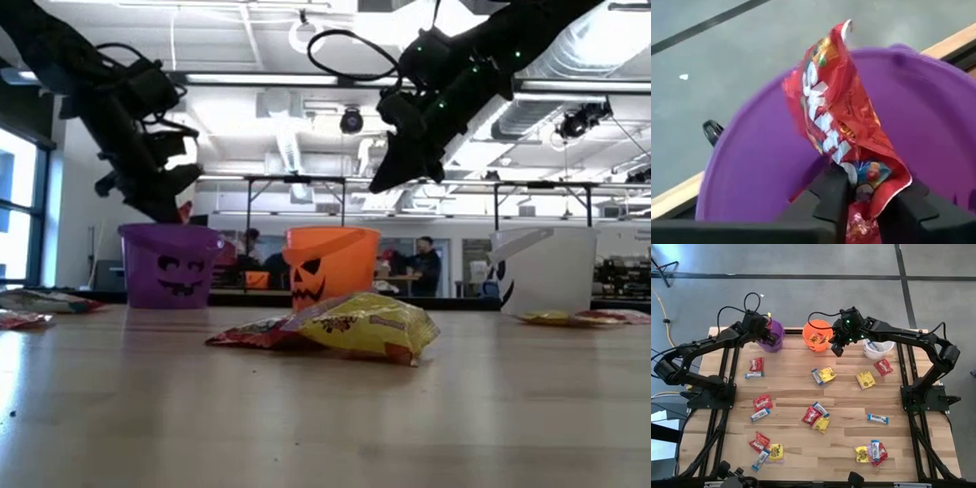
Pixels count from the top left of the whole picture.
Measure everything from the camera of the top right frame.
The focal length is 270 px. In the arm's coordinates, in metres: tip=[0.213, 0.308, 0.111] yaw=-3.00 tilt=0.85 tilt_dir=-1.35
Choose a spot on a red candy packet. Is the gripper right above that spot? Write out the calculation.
Red candy packet: at (835, 112)
Spot straight below the gripper: (863, 169)
Error right in the picture ≈ -0.009 m
Error up in the picture ≈ 0.010 m
Picture right, in the arm's axes = (cos(yaw), sin(yaw)) = (cos(-3.00), sin(-3.00)) = (-0.990, -0.141)
Picture up, in the arm's axes = (-sin(yaw), cos(yaw)) = (0.141, -0.990)
Move = error right · picture right + error up · picture up = -0.009 · (-0.990, -0.141) + 0.010 · (0.141, -0.990) = (0.010, -0.009) m
Goal = tip + move = (0.213, 0.308) + (0.010, -0.009) = (0.223, 0.299) m
Length of the move = √(0.010² + (-0.009)²) = 0.013 m
Lined up (within 0.02 m)? 0.013 < 0.02, so yes
